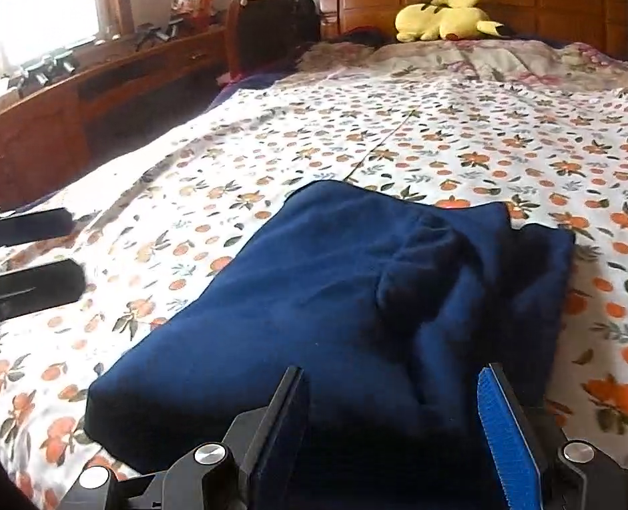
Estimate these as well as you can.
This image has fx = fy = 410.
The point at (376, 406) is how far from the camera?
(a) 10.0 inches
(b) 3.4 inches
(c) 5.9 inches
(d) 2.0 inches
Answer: c
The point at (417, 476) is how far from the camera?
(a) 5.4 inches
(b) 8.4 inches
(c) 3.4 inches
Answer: a
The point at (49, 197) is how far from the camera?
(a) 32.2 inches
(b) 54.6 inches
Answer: a
